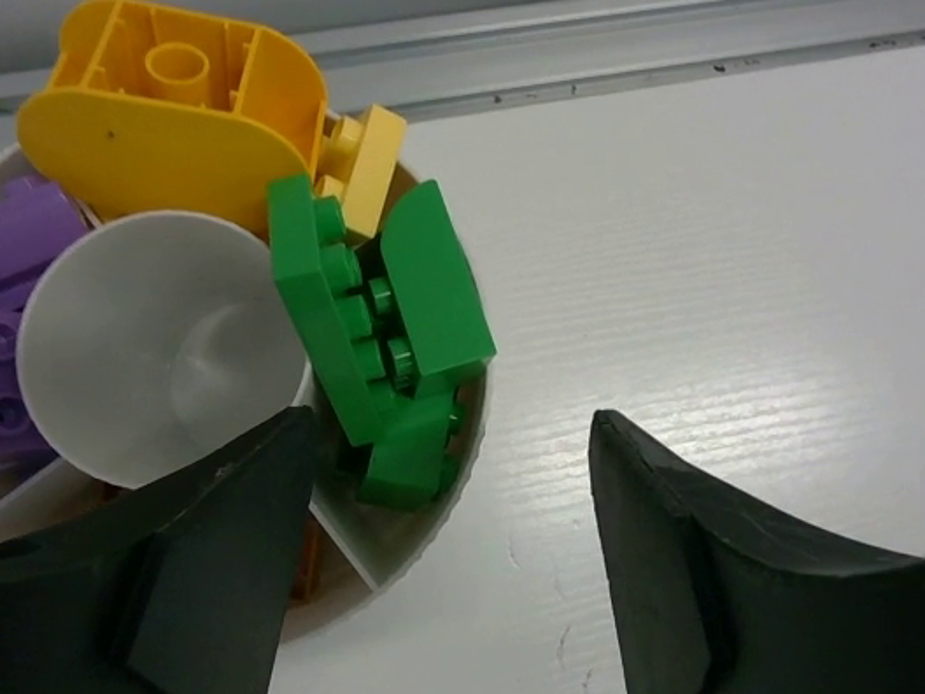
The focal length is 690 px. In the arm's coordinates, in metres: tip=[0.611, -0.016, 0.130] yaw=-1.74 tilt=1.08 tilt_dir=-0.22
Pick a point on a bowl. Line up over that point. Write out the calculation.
Bowl: at (412, 551)
Going straight down, the gripper lands at: (444, 431)
Offset right in the image ≈ -0.008 m
Offset up in the image ≈ -0.030 m
Image right, in the arm's axes = (cos(yaw), sin(yaw)) = (cos(-1.74), sin(-1.74)) = (-0.168, -0.986)
Image up, in the arm's axes = (-sin(yaw), cos(yaw)) = (0.986, -0.168)
Move = offset right × image right + offset up × image up = -0.008 × (-0.168, -0.986) + (-0.030) × (0.986, -0.168) = (-0.028, 0.013) m
New position = tip + move = (0.611, -0.016) + (-0.028, 0.013) = (0.583, -0.003) m
Distance to move = √((-0.028)² + 0.013²) = 0.031 m
Lined up already (within 0.02 m)? 0.031 ≥ 0.02, so no
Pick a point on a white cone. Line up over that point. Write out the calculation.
White cone: at (156, 354)
Going straight down, the gripper lands at: (444, 431)
Offset right in the image ≈ -0.071 m
Offset up in the image ≈ 0.017 m
Image right, in the arm's axes = (cos(yaw), sin(yaw)) = (cos(-1.74), sin(-1.74)) = (-0.168, -0.986)
Image up, in the arm's axes = (-sin(yaw), cos(yaw)) = (0.986, -0.168)
Move = offset right × image right + offset up × image up = -0.071 × (-0.168, -0.986) + 0.017 × (0.986, -0.168) = (0.029, 0.067) m
New position = tip + move = (0.611, -0.016) + (0.029, 0.067) = (0.640, 0.051) m
Distance to move = √(0.029² + 0.067²) = 0.073 m
Lined up already (within 0.02 m)? 0.073 ≥ 0.02, so no
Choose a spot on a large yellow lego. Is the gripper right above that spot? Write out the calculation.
Large yellow lego: at (174, 100)
Going straight down, the gripper lands at: (444, 431)
Offset right in the image ≈ -0.060 m
Offset up in the image ≈ 0.067 m
Image right, in the arm's axes = (cos(yaw), sin(yaw)) = (cos(-1.74), sin(-1.74)) = (-0.168, -0.986)
Image up, in the arm's axes = (-sin(yaw), cos(yaw)) = (0.986, -0.168)
Move = offset right × image right + offset up × image up = -0.060 × (-0.168, -0.986) + 0.067 × (0.986, -0.168) = (0.076, 0.048) m
New position = tip + move = (0.611, -0.016) + (0.076, 0.048) = (0.687, 0.032) m
Distance to move = √(0.076² + 0.048²) = 0.090 m
Lined up (within 0.02 m)? 0.090 ≥ 0.02, so no
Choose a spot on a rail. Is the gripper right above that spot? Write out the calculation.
Rail: at (647, 34)
Going straight down, the gripper lands at: (444, 431)
Offset right in the image ≈ 0.097 m
Offset up in the image ≈ 0.191 m
Image right, in the arm's axes = (cos(yaw), sin(yaw)) = (cos(-1.74), sin(-1.74)) = (-0.168, -0.986)
Image up, in the arm's axes = (-sin(yaw), cos(yaw)) = (0.986, -0.168)
Move = offset right × image right + offset up × image up = 0.097 × (-0.168, -0.986) + 0.191 × (0.986, -0.168) = (0.172, -0.128) m
New position = tip + move = (0.611, -0.016) + (0.172, -0.128) = (0.783, -0.144) m
Distance to move = √(0.172² + (-0.128)²) = 0.214 m
Lined up (within 0.02 m)? 0.214 ≥ 0.02, so no
